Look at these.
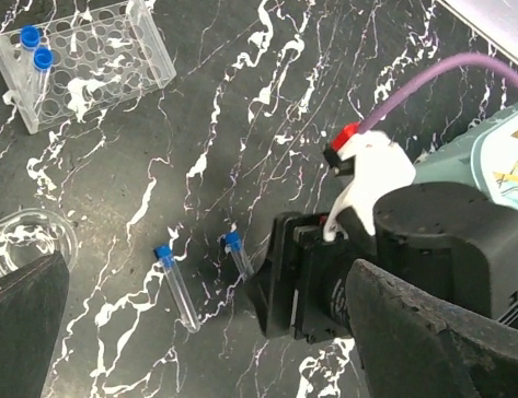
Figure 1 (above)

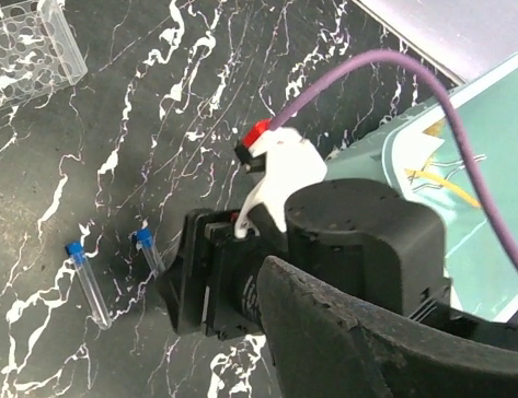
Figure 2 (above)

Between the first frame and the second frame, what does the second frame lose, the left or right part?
left
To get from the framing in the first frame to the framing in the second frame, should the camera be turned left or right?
right
